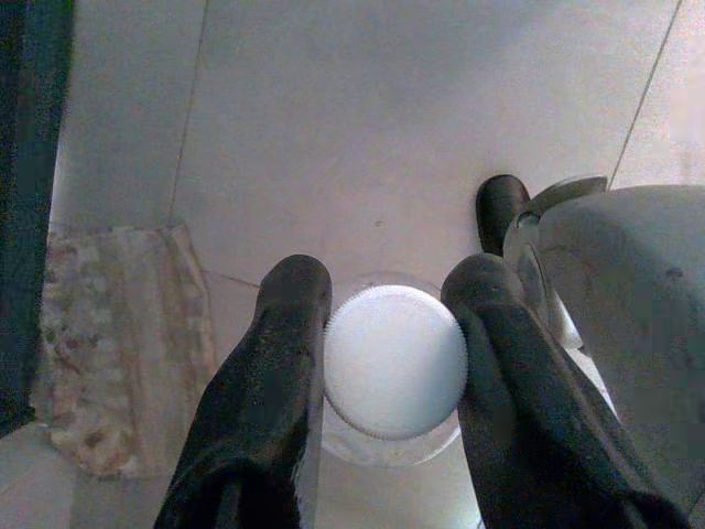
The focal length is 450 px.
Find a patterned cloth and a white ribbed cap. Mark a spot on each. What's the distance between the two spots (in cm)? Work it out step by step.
Patterned cloth: pixel (111, 343), depth ~ 70.4 cm
White ribbed cap: pixel (391, 357), depth ~ 8.0 cm
Difference in the image plane ~ 40.7 cm
Depth difference = 70.4 - 8.0 = 62.4 cm
Straight-line distance = sqrt(difference in the image plane**2 + depth difference**2) = sqrt(40.7**2 + 62.4**2) = 74.5 cm
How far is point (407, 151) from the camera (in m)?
0.596
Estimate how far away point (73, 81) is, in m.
0.638
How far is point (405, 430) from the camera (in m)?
0.079
